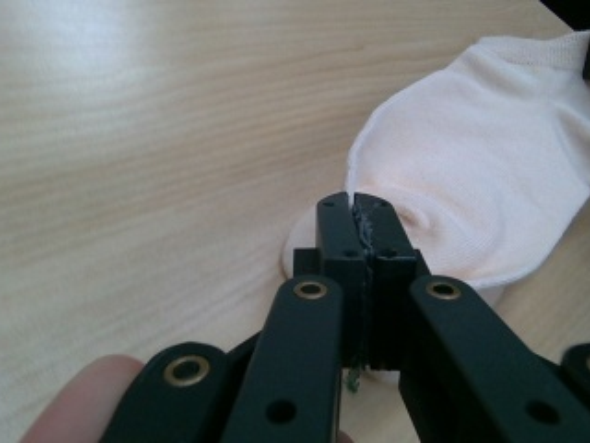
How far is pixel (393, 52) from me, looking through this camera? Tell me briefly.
27.6 centimetres from the camera.

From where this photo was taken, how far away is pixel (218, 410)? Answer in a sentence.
It's 5.6 centimetres away.

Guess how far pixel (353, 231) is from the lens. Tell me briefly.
Roughly 9.5 centimetres.

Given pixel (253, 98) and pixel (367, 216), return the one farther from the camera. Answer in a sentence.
That's pixel (253, 98).

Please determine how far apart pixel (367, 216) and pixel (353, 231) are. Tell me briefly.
Just about 0.8 centimetres.

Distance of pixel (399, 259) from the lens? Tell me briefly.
8.3 centimetres, roughly.

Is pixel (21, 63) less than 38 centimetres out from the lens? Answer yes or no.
yes

